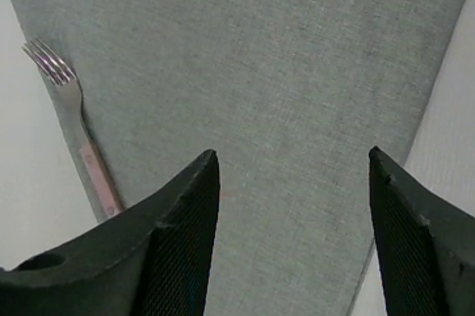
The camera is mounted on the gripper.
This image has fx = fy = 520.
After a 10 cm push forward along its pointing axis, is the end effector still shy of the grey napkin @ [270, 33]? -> yes
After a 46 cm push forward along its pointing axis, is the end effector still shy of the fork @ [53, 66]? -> no
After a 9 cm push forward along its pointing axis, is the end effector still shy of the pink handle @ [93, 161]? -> yes
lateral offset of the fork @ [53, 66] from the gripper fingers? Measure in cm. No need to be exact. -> left by 21 cm
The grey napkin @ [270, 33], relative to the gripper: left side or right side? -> left
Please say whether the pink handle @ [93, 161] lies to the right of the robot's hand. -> no
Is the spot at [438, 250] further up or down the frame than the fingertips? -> down
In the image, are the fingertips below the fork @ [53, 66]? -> yes
